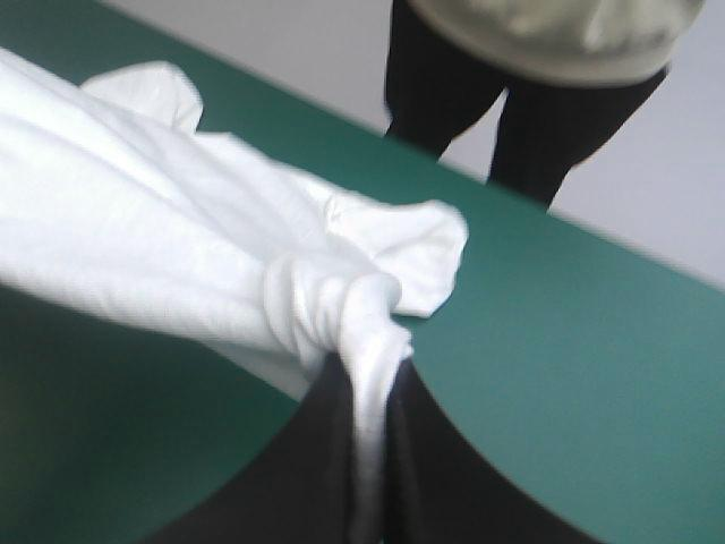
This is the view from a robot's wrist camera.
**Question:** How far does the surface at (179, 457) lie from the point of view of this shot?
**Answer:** 40 cm

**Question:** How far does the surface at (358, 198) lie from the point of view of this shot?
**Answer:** 50 cm

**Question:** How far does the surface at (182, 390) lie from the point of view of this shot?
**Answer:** 42 cm

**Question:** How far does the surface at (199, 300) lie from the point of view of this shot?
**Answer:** 15 cm

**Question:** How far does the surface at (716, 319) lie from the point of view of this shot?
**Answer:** 50 cm

